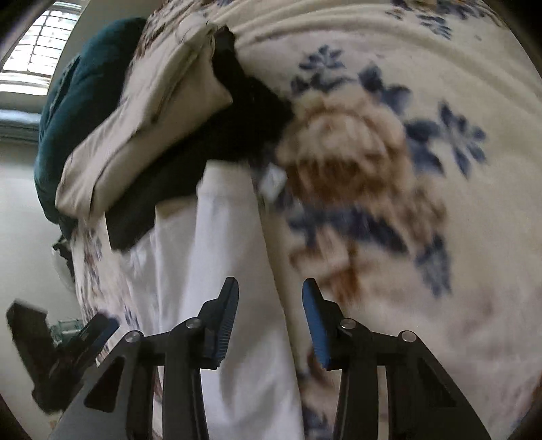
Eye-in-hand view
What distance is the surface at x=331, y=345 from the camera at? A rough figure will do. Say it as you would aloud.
seven centimetres
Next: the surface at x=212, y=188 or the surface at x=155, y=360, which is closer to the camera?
the surface at x=155, y=360
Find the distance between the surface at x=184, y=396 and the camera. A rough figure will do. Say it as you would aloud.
five centimetres
